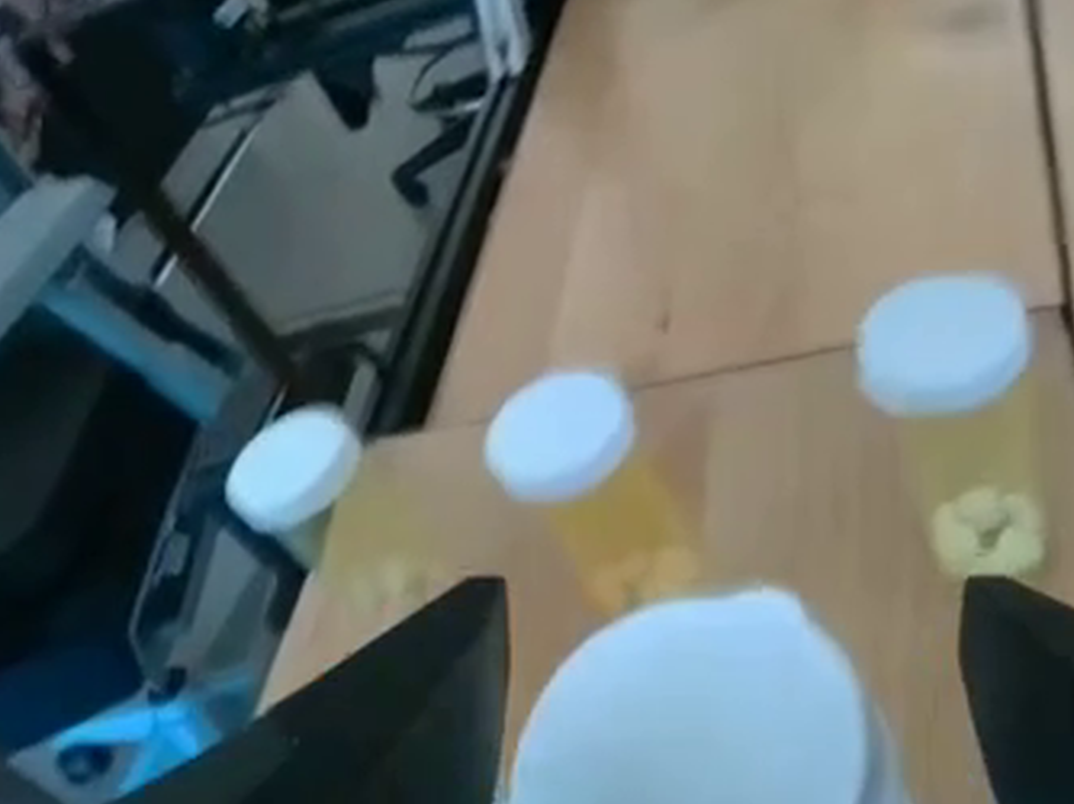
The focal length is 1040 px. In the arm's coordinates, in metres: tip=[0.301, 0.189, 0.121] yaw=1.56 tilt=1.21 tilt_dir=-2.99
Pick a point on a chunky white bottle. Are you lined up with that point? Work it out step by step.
Chunky white bottle: pixel (692, 744)
Where the gripper would land if lowered vertically: (773, 630)
Error right in the image: about -0.010 m
Error up in the image: about -0.011 m
Image right, in the arm's axes = (cos(yaw), sin(yaw)) = (cos(1.56), sin(1.56)) = (0.011, 1.000)
Image up, in the arm's axes = (-sin(yaw), cos(yaw)) = (-1.000, 0.011)
Move = error right * image right + error up * image up = -0.010 * (0.011, 1.000) + (-0.011) * (-1.000, 0.011) = (0.011, -0.010) m
New position = tip + move = (0.301, 0.189) + (0.011, -0.010) = (0.312, 0.179) m
Distance to move = sqrt(0.011^2 + (-0.010)^2) = 0.015 m
Lined up (within 0.02 m)? 0.015 < 0.02, so yes
